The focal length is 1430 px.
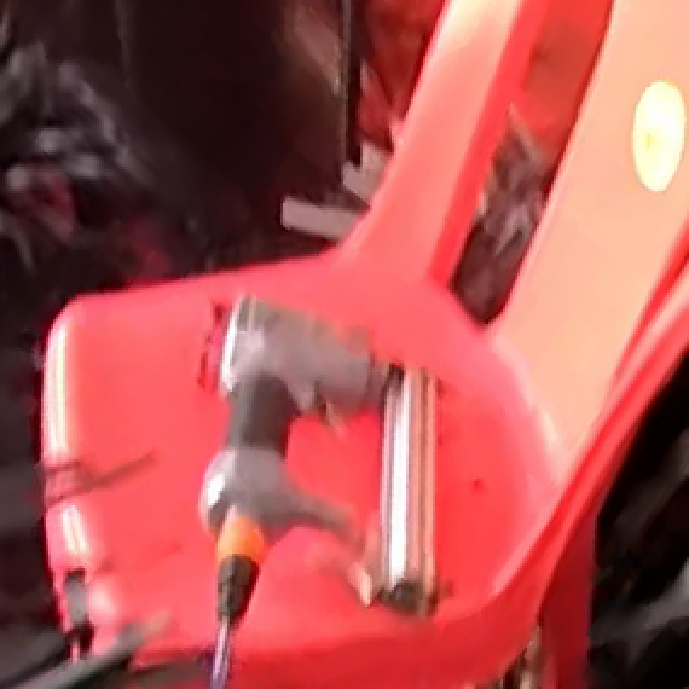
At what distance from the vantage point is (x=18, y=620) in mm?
548

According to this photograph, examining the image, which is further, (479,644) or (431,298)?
(431,298)

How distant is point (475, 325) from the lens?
3.174 ft

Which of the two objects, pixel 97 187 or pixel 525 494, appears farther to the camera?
pixel 97 187

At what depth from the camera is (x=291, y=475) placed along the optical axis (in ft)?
2.655

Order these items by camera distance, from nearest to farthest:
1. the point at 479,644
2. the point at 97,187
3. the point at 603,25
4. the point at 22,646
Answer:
1. the point at 22,646
2. the point at 479,644
3. the point at 603,25
4. the point at 97,187

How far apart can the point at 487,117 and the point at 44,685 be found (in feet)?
1.804

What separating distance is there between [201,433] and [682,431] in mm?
324

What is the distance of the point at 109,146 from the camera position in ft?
5.477

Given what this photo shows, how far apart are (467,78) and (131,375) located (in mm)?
296

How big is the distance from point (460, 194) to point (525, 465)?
0.188 meters

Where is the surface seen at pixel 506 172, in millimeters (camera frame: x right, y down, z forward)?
(105, -111, 951)

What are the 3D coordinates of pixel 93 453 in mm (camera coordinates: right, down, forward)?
(-172, 74, 972)

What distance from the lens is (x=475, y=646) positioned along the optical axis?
78.7cm

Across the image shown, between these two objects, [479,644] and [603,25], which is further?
[603,25]

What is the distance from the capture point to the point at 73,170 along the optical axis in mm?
1638

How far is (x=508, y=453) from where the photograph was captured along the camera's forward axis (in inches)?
36.98

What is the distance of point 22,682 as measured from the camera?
0.526m

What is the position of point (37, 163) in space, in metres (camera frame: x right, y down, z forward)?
(-0.341, -0.200, 1.603)

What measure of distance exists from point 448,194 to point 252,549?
31.3 cm

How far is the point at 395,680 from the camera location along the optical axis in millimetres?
782

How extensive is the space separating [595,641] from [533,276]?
0.833ft

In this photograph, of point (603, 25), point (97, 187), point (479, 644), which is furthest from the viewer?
point (97, 187)
